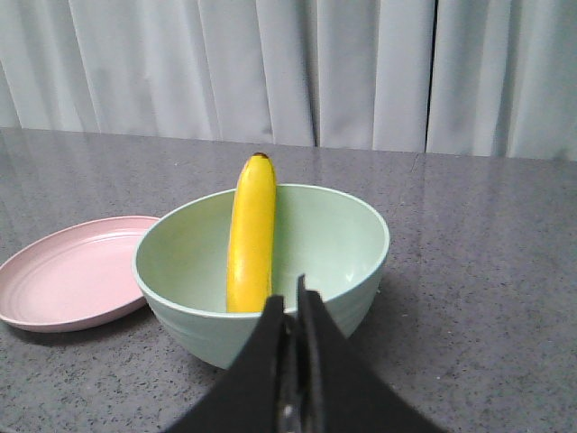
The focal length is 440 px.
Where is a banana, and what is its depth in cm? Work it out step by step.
Position in the image: (249, 266)
Endpoints: (230, 231), (272, 233)
Size in the image = sqrt((272 - 230)^2 + (233 - 231)^2) = 42 px
True size ≈ 3.8 cm
Distance = focal length * true size / size in the image = 440 * 3.8 / 42 = 39.8 cm
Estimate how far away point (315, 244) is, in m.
0.43
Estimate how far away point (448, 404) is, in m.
0.31
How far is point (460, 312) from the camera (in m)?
0.40
